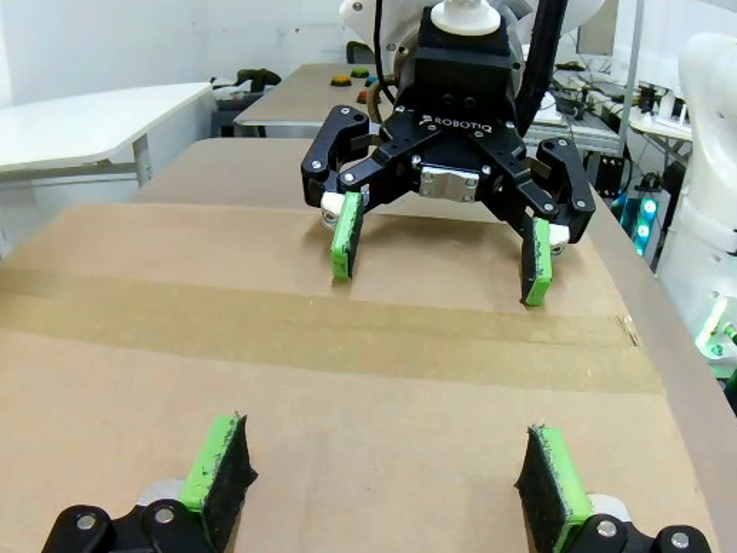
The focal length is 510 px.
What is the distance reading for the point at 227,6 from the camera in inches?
126.94

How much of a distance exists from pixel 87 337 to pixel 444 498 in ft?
0.577

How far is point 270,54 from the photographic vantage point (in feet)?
11.288

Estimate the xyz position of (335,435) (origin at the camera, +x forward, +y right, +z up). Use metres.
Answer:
(0.170, -0.011, -0.054)

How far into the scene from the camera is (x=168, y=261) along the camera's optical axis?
277 millimetres

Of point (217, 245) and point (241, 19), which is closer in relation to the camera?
point (217, 245)

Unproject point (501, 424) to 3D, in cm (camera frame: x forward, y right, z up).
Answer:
(17.6, 4.8, -5.3)

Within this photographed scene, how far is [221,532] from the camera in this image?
11.2 centimetres

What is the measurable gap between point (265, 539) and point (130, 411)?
0.078 meters

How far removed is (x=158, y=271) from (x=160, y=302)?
35mm

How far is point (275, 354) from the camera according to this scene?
0.210m

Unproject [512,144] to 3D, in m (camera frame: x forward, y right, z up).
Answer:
(0.280, 0.081, 0.076)

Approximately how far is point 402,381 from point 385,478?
48 millimetres

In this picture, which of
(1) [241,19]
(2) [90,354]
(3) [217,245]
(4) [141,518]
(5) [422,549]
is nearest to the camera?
(4) [141,518]

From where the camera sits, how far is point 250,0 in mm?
3228

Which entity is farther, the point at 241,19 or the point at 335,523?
the point at 241,19

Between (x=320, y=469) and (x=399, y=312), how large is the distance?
96mm

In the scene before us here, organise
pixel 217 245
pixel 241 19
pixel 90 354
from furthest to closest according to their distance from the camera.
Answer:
pixel 241 19 > pixel 217 245 > pixel 90 354

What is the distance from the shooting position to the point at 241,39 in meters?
3.366

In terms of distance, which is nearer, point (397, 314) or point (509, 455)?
point (509, 455)

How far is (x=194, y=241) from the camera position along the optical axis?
29.8 cm

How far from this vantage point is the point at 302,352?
0.211m

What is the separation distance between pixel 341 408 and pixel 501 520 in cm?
7.1
